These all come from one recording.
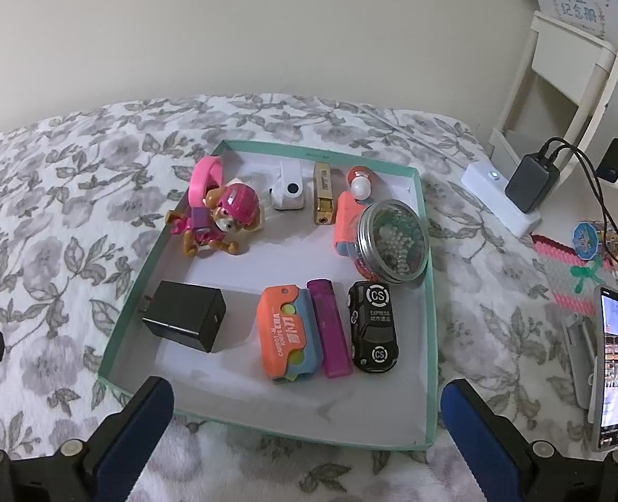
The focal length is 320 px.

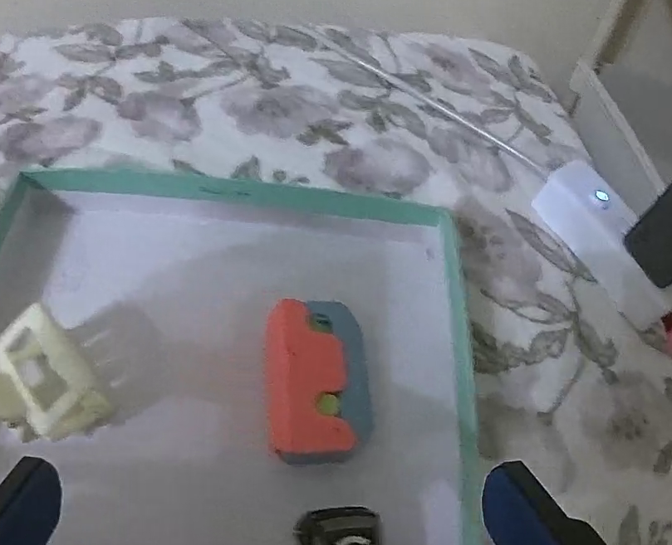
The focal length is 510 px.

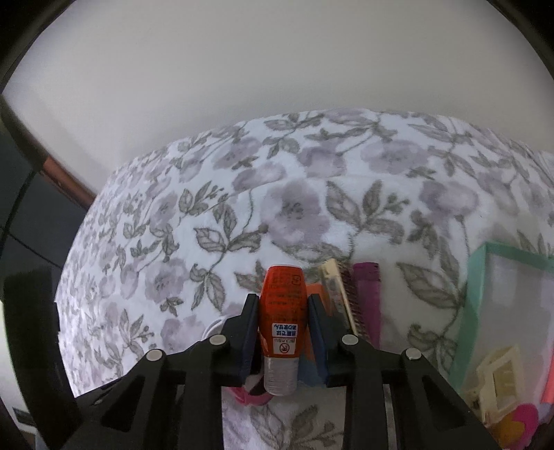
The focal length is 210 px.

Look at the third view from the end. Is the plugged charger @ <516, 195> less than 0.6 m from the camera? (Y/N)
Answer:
Y
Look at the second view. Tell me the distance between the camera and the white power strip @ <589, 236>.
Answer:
0.287 m
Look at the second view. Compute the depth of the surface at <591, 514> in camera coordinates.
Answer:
0.207 m
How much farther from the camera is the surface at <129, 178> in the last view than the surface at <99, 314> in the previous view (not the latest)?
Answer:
0.208 m
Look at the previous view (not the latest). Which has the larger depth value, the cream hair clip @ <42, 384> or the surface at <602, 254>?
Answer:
the surface at <602, 254>
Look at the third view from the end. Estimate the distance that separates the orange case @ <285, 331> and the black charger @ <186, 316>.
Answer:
0.071 m
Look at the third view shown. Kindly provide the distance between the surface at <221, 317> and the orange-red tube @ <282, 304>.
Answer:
0.092 m
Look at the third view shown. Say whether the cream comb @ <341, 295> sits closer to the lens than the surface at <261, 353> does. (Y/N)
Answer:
N
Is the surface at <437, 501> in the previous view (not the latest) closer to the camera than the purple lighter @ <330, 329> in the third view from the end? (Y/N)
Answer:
Y
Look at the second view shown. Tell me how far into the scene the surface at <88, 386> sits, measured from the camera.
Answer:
0.169 m
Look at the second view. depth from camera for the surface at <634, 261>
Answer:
0.270 m
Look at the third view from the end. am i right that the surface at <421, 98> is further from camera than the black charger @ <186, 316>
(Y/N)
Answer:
Y
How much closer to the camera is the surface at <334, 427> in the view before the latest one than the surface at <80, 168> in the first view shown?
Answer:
0.187 m
